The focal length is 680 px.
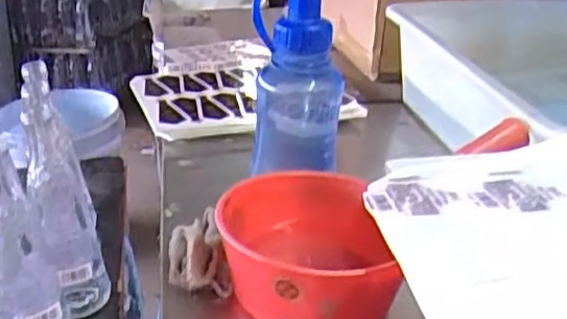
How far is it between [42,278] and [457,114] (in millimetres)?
715

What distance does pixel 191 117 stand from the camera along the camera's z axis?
101.2cm

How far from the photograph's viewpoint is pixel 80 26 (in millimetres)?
2400

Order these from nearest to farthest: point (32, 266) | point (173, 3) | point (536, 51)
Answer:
1. point (32, 266)
2. point (536, 51)
3. point (173, 3)

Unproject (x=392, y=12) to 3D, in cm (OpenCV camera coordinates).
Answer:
(17.7, -24.3, 115.4)

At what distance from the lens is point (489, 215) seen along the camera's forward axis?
1.837 ft

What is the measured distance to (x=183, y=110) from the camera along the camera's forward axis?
103.0 cm

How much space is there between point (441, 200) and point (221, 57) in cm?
94.1

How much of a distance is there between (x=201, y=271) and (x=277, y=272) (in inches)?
4.56

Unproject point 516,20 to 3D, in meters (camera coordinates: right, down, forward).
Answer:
(0.386, -0.233, 1.199)

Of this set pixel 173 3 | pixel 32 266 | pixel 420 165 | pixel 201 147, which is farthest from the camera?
pixel 173 3

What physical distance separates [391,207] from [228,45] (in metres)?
0.940

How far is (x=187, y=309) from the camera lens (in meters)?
0.640

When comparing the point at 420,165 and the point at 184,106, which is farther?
the point at 184,106

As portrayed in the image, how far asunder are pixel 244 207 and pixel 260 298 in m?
0.115

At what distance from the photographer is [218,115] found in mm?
1006

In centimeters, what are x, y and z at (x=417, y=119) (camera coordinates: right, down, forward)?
(20.6, -6.2, 110.1)

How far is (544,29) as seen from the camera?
119.8cm

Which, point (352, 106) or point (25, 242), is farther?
point (352, 106)

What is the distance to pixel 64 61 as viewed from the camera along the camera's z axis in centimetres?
265.2

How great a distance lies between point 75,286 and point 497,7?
87.4 cm

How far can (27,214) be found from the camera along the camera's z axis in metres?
0.577
